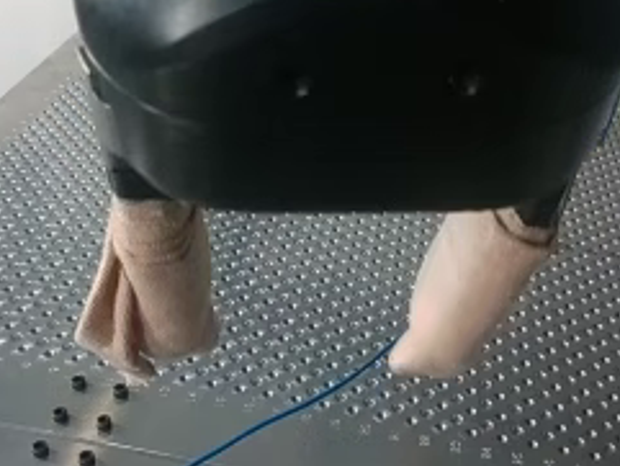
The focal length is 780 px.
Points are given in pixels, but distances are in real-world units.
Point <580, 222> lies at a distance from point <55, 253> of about 19.2 inches.
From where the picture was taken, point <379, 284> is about 25.7 inches away.
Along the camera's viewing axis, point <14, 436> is 18.9 inches out.
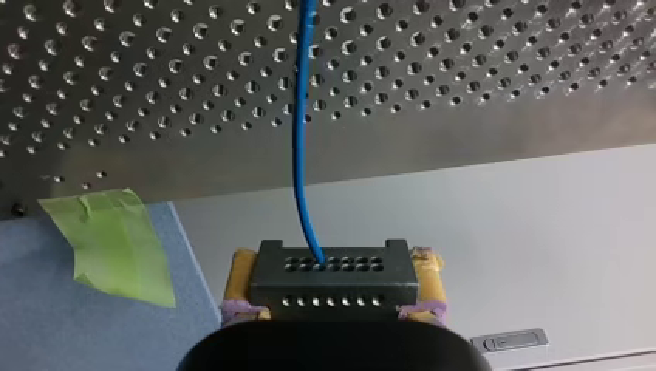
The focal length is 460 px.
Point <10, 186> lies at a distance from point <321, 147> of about 8.7 inches.
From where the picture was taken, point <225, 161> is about 13.0 inches away.
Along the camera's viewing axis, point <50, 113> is 11.2 inches out.
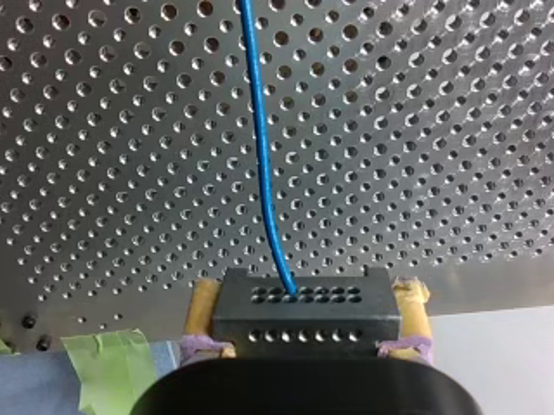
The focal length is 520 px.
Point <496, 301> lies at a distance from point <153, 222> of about 11.7 inches.
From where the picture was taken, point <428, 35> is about 12.0 inches away.
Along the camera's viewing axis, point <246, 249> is 15.9 inches out.
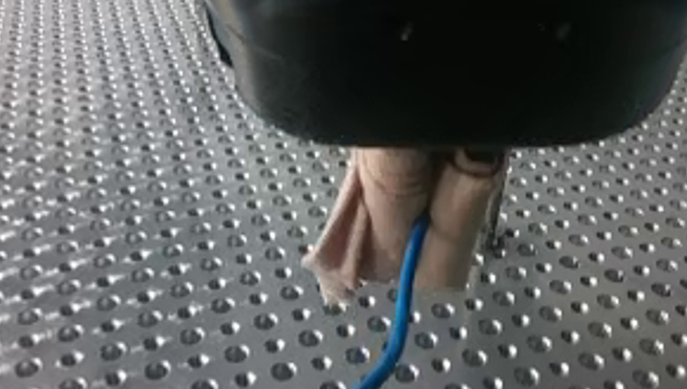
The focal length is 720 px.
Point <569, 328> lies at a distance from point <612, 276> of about 1.9 inches.
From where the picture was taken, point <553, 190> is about 15.0 inches away.
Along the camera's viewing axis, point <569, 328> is 11.2 inches out.
